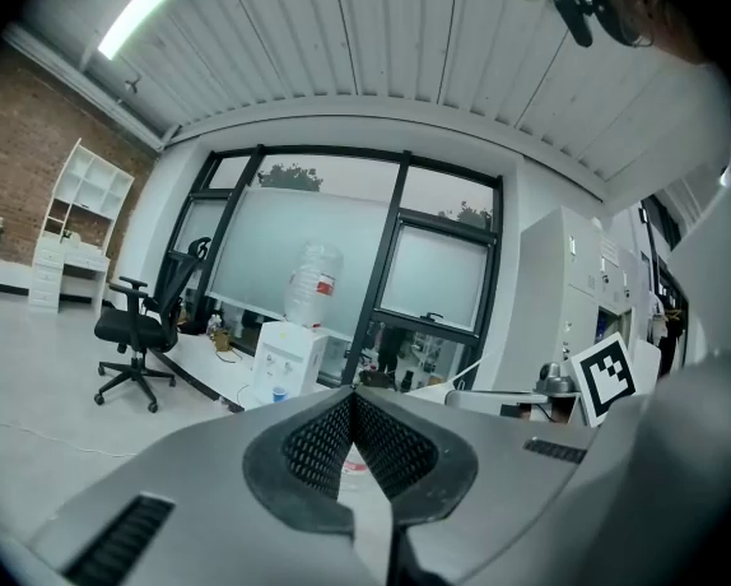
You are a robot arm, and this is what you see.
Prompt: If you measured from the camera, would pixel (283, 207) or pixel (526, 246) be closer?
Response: pixel (526, 246)

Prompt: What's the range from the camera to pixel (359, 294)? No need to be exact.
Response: 1.5 meters

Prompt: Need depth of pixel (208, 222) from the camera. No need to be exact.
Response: 1.8 meters

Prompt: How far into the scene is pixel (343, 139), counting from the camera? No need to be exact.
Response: 1.6 meters

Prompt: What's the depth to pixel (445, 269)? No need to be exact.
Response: 1.5 meters

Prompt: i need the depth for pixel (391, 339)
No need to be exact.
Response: 1.6 meters

